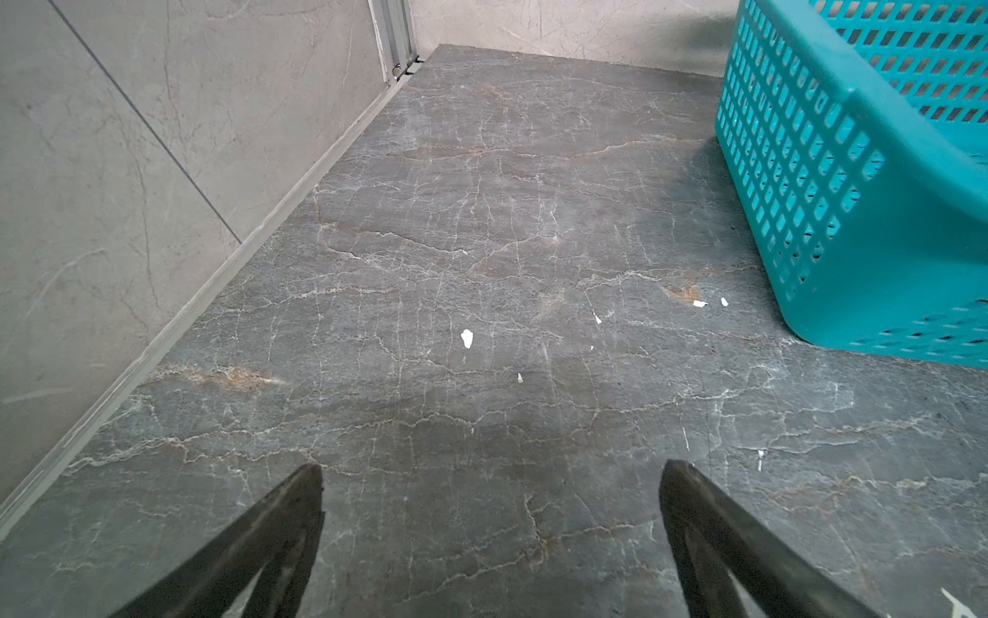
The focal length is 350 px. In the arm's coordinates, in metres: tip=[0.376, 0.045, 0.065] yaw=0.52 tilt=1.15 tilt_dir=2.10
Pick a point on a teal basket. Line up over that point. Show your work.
Teal basket: at (852, 114)
Where the gripper would land: (495, 522)
Error right in the picture: about 0.120 m
Error up in the picture: about 0.094 m
Picture right, in the arm's axes = (cos(yaw), sin(yaw)) = (cos(0.52), sin(0.52)) = (0.868, 0.497)
Picture up, in the arm's axes = (-sin(yaw), cos(yaw)) = (-0.497, 0.868)
Move = error right * picture right + error up * picture up = 0.120 * (0.868, 0.497) + 0.094 * (-0.497, 0.868) = (0.057, 0.141) m
Goal = tip + move = (0.376, 0.045) + (0.057, 0.141) = (0.433, 0.186) m
Length of the move = sqrt(0.057^2 + 0.141^2) = 0.152 m
Lined up before moving (within 0.02 m)? 0.152 >= 0.02, so no
